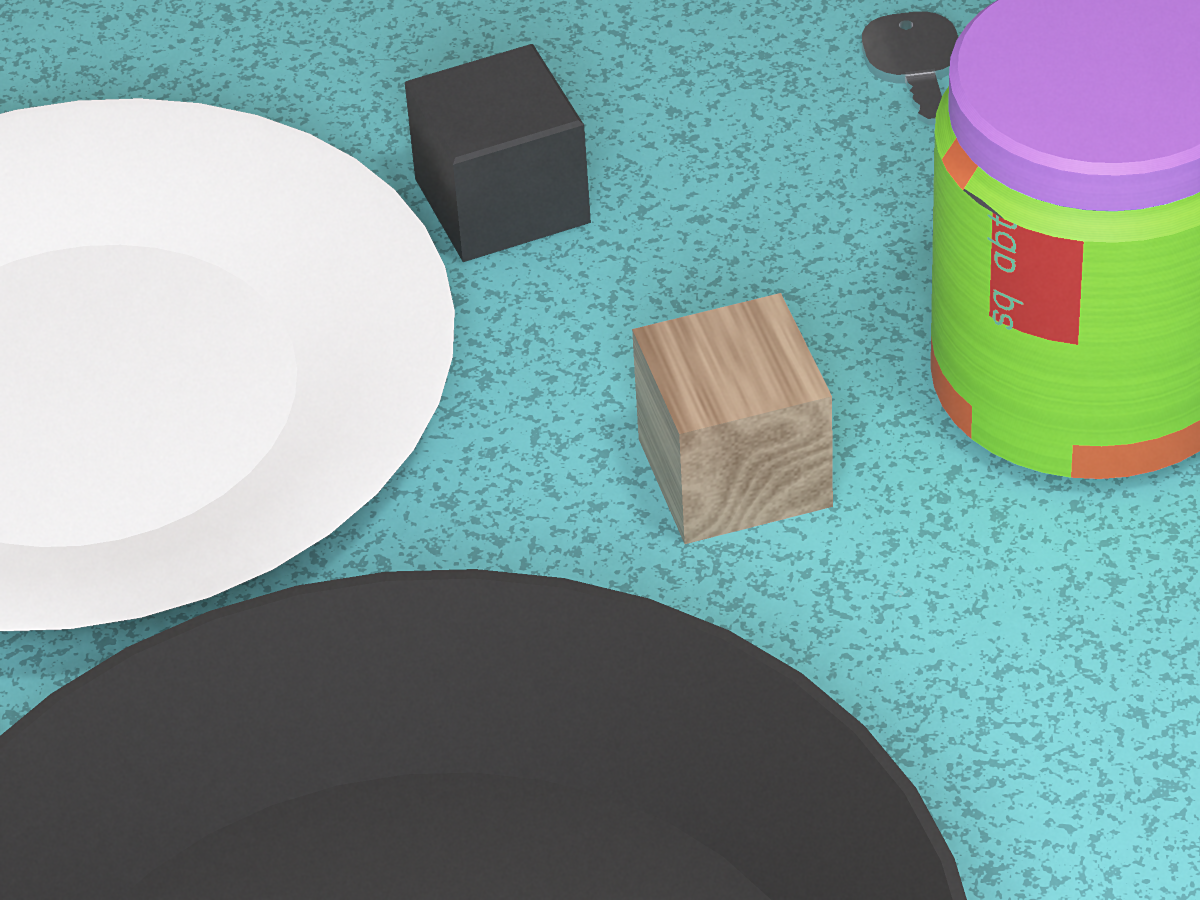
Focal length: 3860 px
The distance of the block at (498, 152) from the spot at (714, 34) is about 111 mm.
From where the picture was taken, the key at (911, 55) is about 1080 mm away.
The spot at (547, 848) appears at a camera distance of 887 mm.
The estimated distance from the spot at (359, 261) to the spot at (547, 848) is 198 mm.
